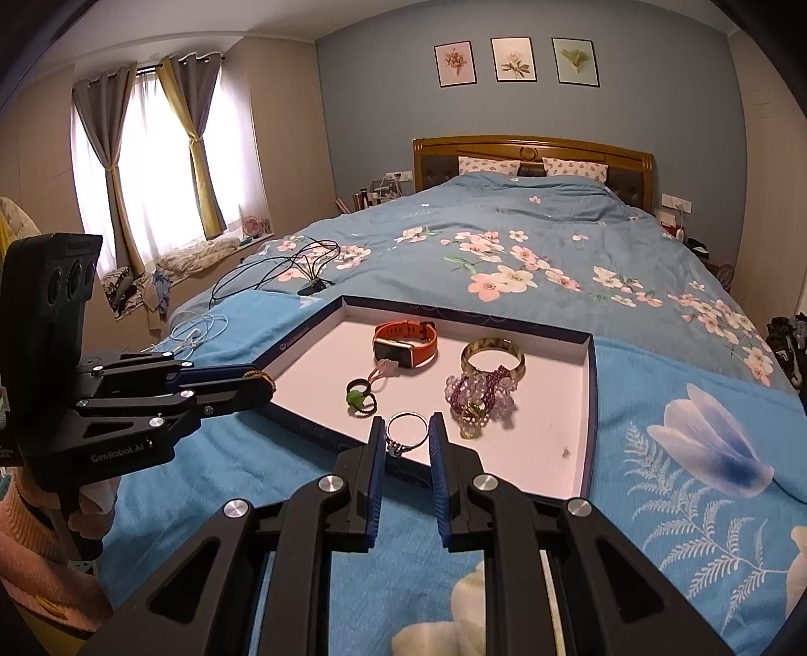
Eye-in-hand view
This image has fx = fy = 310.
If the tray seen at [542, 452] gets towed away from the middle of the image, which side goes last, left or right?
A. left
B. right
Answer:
A. left
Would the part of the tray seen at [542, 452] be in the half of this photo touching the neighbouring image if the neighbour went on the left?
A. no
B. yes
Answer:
A. no
